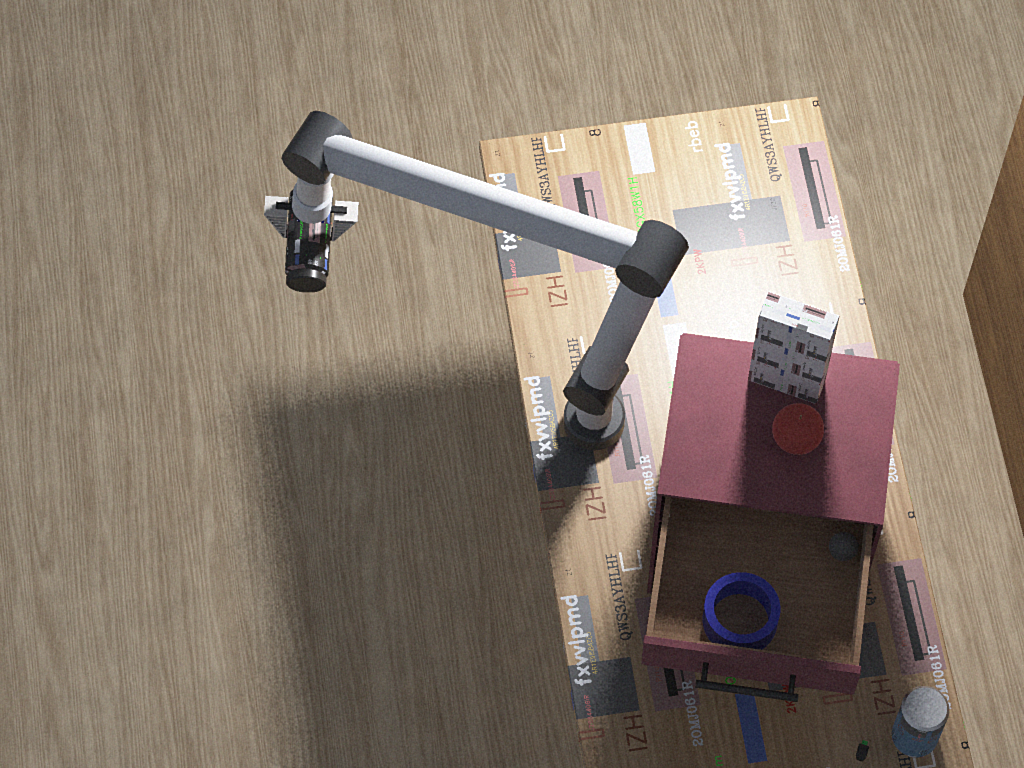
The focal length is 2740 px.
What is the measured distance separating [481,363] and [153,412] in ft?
1.984

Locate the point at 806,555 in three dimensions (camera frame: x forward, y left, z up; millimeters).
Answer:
(3701, -398, -232)

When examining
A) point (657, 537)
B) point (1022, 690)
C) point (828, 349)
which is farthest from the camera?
point (1022, 690)

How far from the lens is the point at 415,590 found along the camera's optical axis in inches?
190.11

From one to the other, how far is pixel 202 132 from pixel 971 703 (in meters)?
1.804

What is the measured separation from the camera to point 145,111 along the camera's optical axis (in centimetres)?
526.5

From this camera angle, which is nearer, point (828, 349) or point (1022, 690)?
point (828, 349)

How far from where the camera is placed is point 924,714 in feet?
12.340

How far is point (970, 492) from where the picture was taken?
490.6cm

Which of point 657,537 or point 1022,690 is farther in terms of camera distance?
point 1022,690

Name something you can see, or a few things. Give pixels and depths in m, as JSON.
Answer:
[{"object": "jar", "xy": [307, 253], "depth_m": 4.005}]

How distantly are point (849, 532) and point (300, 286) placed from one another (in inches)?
35.38

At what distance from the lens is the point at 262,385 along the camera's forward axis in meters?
5.007

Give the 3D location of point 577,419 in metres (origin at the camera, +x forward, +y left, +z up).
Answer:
(4.056, -0.097, -0.053)

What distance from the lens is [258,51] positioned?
5.323m

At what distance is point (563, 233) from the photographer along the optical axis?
3582 millimetres

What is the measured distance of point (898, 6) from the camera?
5.361 m

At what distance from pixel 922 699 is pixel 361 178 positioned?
3.449 feet
